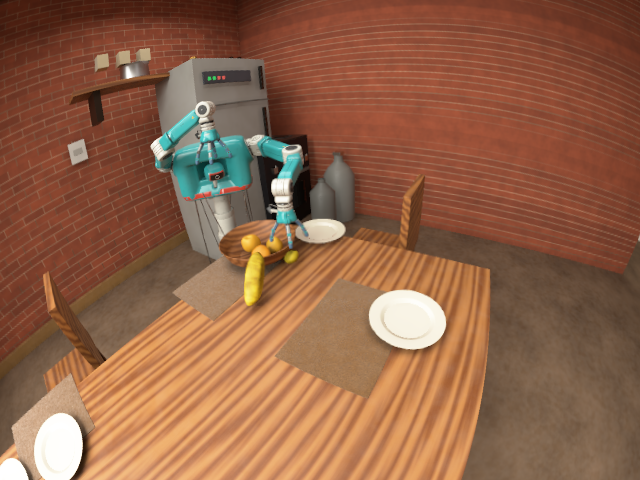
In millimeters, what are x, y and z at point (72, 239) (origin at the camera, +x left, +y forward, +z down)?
(2403, 1713, -5)

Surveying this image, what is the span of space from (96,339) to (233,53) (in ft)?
12.29

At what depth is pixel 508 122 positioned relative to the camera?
1868 millimetres

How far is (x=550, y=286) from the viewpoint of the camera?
1.74 m

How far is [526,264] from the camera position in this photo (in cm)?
206.4

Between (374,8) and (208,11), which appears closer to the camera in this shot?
(374,8)

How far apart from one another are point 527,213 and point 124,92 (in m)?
4.38

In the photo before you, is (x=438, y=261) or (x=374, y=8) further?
(x=374, y=8)

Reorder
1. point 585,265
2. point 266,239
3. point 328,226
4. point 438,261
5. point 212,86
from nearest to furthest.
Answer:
point 438,261 < point 266,239 < point 328,226 < point 212,86 < point 585,265

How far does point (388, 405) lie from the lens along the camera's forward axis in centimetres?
55.0

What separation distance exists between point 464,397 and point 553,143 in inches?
102.26

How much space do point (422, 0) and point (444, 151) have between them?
164.3 cm

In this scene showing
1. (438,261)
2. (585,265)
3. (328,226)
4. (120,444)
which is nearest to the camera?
(120,444)

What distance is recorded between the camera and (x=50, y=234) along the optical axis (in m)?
1.49

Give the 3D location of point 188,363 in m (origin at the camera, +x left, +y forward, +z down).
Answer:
(0.412, 0.680, 0.387)

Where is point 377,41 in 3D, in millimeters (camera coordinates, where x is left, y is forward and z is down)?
(-599, 2112, -2066)

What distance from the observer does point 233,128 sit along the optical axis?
2057 millimetres

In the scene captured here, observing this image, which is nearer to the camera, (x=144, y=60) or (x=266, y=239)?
(x=266, y=239)

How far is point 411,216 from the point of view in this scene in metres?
1.26

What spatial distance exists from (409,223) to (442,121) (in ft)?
5.52

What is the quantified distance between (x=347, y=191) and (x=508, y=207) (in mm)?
1821

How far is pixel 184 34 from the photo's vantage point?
2.11 metres

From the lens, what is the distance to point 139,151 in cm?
219.5
